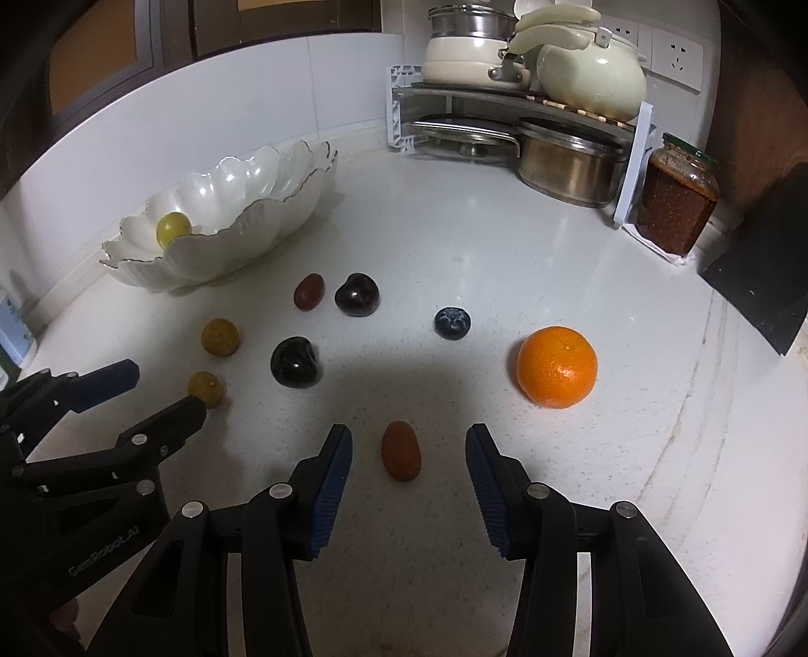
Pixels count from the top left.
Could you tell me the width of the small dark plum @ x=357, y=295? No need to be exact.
around 3 centimetres

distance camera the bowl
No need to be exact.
around 34 centimetres

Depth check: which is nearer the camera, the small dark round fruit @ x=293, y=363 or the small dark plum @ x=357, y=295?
the small dark round fruit

